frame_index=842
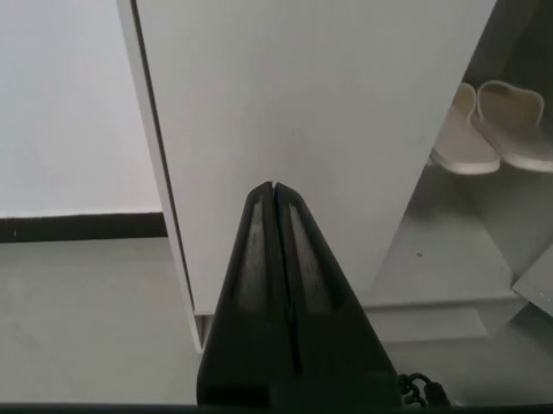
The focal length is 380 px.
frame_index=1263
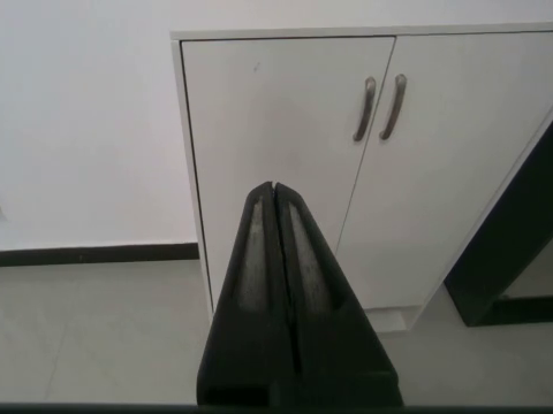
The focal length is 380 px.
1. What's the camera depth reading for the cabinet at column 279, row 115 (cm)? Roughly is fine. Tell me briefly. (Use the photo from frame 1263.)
Somewhere near 56 cm.
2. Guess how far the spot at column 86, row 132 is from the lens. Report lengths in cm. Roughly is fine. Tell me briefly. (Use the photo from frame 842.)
67 cm or so.
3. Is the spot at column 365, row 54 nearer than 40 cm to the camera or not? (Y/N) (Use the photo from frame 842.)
Y
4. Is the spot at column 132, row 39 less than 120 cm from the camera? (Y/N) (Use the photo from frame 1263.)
Y
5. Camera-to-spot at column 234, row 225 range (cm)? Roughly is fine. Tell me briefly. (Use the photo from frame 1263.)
The spot at column 234, row 225 sits about 71 cm away.
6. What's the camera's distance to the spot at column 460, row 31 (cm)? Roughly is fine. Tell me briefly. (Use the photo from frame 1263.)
About 51 cm from the camera.
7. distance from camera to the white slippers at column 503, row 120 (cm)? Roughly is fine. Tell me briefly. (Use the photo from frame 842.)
About 55 cm from the camera.
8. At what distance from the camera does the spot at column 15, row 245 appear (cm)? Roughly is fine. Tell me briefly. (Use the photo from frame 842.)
About 83 cm from the camera.
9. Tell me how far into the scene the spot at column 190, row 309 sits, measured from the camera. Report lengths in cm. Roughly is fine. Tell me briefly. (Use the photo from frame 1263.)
The spot at column 190, row 309 sits about 113 cm away.
